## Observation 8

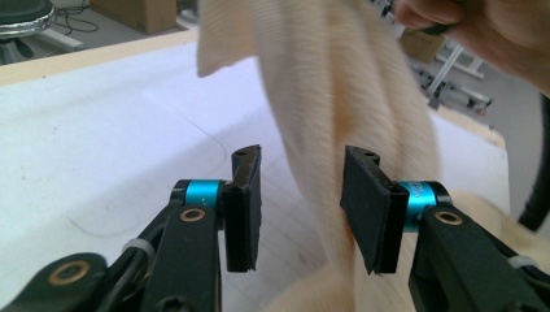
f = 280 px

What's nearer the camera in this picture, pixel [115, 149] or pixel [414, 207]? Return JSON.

{"value": "pixel [414, 207]"}

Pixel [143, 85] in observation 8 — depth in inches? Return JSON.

{"value_in": 13.6}

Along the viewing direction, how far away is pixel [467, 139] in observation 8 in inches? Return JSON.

{"value_in": 17.0}

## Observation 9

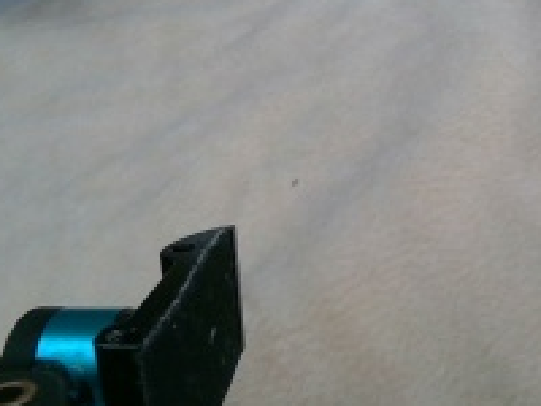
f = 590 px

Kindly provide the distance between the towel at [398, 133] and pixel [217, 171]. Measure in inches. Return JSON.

{"value_in": 2.7}

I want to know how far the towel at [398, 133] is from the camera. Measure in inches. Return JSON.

{"value_in": 8.5}

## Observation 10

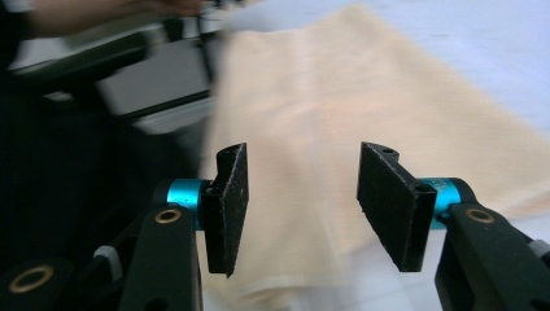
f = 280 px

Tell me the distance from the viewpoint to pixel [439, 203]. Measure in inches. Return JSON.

{"value_in": 2.9}

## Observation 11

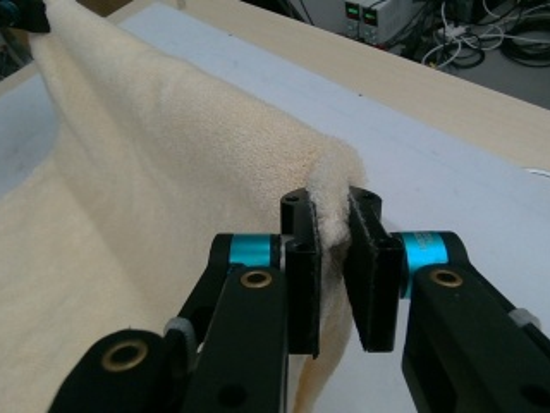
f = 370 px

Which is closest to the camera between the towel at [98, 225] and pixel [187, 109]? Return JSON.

{"value": "pixel [187, 109]"}

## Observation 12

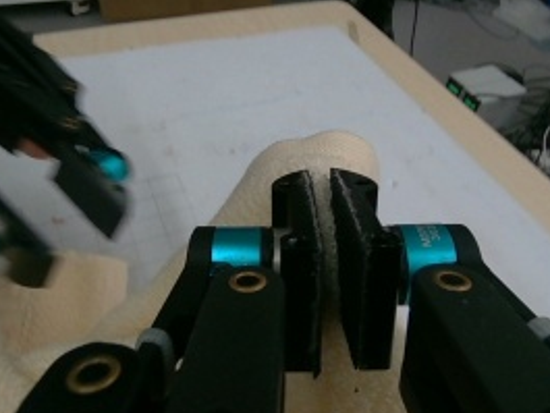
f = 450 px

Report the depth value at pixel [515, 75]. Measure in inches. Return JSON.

{"value_in": 64.0}

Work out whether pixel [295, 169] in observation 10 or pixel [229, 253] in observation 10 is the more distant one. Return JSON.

{"value": "pixel [295, 169] in observation 10"}

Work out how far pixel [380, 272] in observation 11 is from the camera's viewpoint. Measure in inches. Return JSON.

{"value_in": 3.0}

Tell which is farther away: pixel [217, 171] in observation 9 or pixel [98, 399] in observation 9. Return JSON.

{"value": "pixel [217, 171] in observation 9"}

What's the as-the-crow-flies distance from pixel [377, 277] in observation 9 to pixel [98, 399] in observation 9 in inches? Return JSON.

{"value_in": 4.7}

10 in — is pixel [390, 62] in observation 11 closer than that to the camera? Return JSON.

{"value": false}

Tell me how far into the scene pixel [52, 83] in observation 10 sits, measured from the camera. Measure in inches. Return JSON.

{"value_in": 16.8}

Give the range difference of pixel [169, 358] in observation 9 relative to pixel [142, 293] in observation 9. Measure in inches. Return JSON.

{"value_in": -4.9}

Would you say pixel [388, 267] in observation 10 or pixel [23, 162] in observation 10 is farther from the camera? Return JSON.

{"value": "pixel [23, 162] in observation 10"}

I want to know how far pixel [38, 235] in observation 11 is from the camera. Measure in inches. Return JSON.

{"value_in": 12.4}

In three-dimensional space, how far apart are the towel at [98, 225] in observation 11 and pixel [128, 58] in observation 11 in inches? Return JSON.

{"value_in": 5.2}

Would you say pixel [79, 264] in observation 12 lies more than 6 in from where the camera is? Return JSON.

{"value": true}

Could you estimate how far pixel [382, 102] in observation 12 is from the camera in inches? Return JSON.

{"value_in": 18.4}

